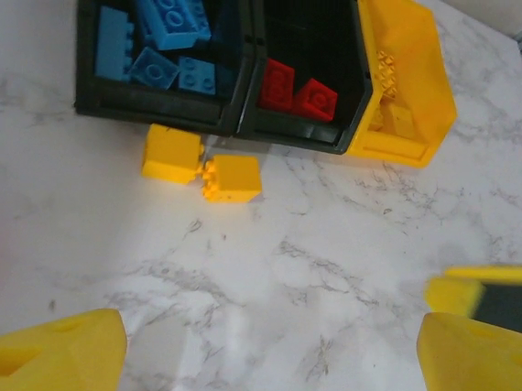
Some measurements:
Input: How wide should I open the fingers to get around the large yellow plastic brick at 174,150? A rough figure will do. Say it as you would aloud.
Output: four centimetres
Input: Before I do anything, I need to know how wide the small yellow plastic studded brick at 231,178 is. A rough figure will do. Say it as you would aloud.
Output: five centimetres
Input: What would you say the width of the red lego at 315,101 is? A rough figure will do. Say it as you would aloud.
Output: four centimetres
